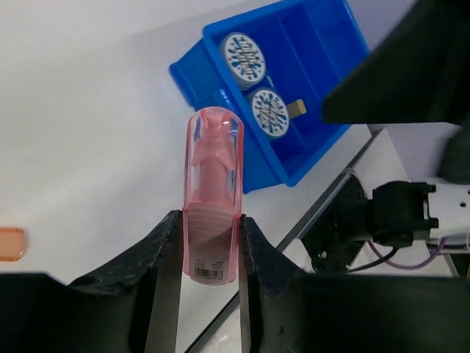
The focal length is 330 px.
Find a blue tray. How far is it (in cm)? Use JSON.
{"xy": [307, 35], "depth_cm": 52.5}
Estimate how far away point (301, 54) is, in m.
0.55
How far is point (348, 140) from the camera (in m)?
0.63
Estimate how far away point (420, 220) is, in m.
0.42
